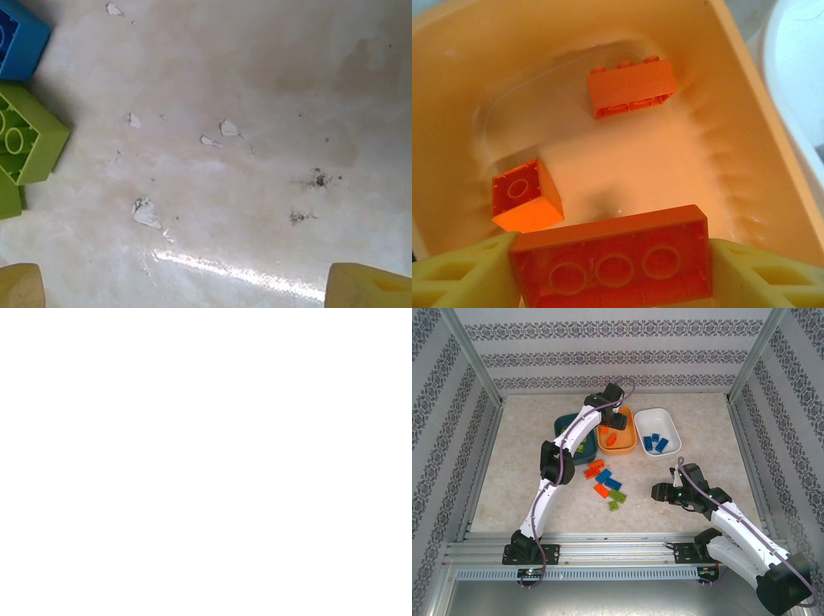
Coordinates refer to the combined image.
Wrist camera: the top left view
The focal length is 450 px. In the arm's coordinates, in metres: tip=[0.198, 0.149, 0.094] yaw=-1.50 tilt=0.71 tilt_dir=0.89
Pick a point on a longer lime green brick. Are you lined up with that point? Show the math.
Longer lime green brick: at (10, 125)
Going straight down, the gripper lands at: (304, 214)
Error right in the image ≈ -0.140 m
Error up in the image ≈ 0.033 m
Image right, in the arm's axes = (cos(yaw), sin(yaw)) = (cos(-1.50), sin(-1.50)) = (0.071, -0.997)
Image up, in the arm's axes = (-sin(yaw), cos(yaw)) = (0.997, 0.071)
Move = error right × image right + error up × image up = -0.140 × (0.071, -0.997) + 0.033 × (0.997, 0.071) = (0.023, 0.142) m
Goal = tip + move = (0.198, 0.149) + (0.023, 0.142) = (0.221, 0.291) m
Length of the move = √(0.023² + 0.142²) = 0.144 m
Lined up (within 0.02 m)? 0.144 ≥ 0.02, so no
